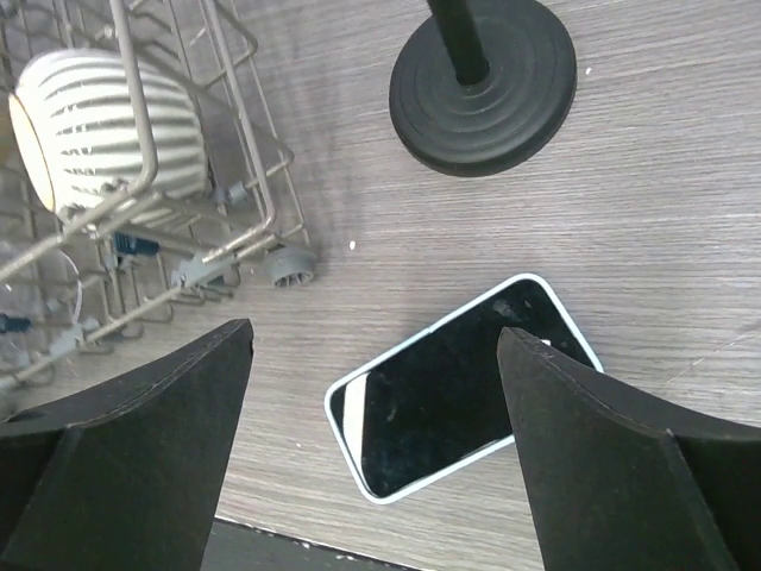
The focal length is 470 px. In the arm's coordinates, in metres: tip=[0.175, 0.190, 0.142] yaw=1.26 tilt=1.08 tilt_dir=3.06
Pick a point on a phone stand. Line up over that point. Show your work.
Phone stand: at (482, 92)
Where the gripper would land: (462, 350)
Offset right in the picture ~ 0.017 m
Offset up in the picture ~ 0.147 m
Picture right, in the arm's axes = (cos(yaw), sin(yaw)) = (cos(1.26), sin(1.26)) = (0.306, 0.952)
Picture up, in the arm's axes = (-sin(yaw), cos(yaw)) = (-0.952, 0.306)
Move = offset right * picture right + offset up * picture up = 0.017 * (0.306, 0.952) + 0.147 * (-0.952, 0.306) = (-0.135, 0.061) m
Goal = tip + move = (0.175, 0.190) + (-0.135, 0.061) = (0.040, 0.251) m
Length of the move = sqrt((-0.135)**2 + 0.061**2) = 0.148 m
Lined up already (within 0.02 m)? 0.148 >= 0.02, so no
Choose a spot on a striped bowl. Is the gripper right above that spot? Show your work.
Striped bowl: at (73, 115)
Where the gripper would land: (462, 350)
Offset right in the picture ~ -0.153 m
Offset up in the picture ~ 0.105 m
Picture right, in the arm's axes = (cos(yaw), sin(yaw)) = (cos(1.26), sin(1.26)) = (0.306, 0.952)
Picture up, in the arm's axes = (-sin(yaw), cos(yaw)) = (-0.952, 0.306)
Move = offset right * picture right + offset up * picture up = -0.153 * (0.306, 0.952) + 0.105 * (-0.952, 0.306) = (-0.147, -0.114) m
Goal = tip + move = (0.175, 0.190) + (-0.147, -0.114) = (0.028, 0.076) m
Length of the move = sqrt((-0.147)**2 + (-0.114)**2) = 0.186 m
Lined up (within 0.02 m)? 0.186 >= 0.02, so no
